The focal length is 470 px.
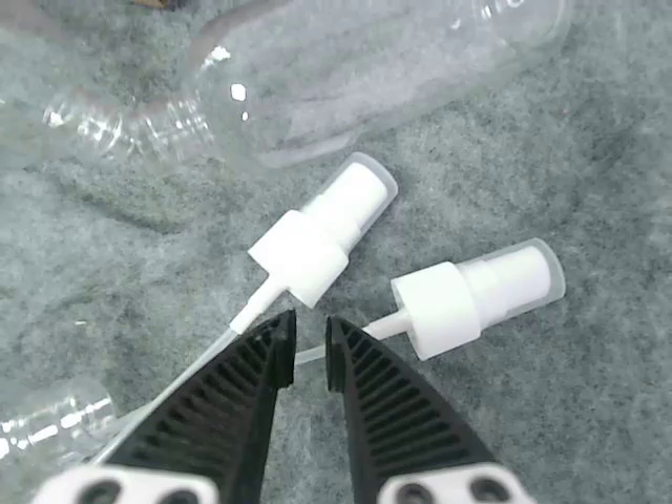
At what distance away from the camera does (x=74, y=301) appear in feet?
0.458

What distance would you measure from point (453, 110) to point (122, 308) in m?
0.116

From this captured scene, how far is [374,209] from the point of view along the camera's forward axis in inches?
5.33

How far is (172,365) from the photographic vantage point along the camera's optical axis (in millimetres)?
138

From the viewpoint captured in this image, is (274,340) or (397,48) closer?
(274,340)

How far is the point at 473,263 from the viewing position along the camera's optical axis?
0.136 meters

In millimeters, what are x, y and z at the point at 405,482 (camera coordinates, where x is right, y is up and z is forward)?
(9, -35, 73)

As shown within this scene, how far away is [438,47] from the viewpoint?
0.492ft

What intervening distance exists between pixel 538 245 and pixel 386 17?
0.085 meters

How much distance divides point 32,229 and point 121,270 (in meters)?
0.030

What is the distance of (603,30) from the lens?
0.495 ft

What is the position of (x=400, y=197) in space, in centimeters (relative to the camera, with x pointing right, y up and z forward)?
(1.7, 1.7, 14.5)

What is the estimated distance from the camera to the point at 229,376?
104 mm

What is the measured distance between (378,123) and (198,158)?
0.185 feet

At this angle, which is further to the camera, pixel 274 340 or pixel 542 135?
pixel 542 135

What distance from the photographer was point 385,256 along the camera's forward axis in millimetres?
142

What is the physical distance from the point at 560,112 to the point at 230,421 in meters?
0.130

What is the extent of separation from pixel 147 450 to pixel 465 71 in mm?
134

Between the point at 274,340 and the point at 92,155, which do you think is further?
the point at 92,155

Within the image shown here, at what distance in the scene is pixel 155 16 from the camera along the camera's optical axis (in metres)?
0.150

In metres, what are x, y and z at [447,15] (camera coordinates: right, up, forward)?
(0.032, 0.076, 0.151)
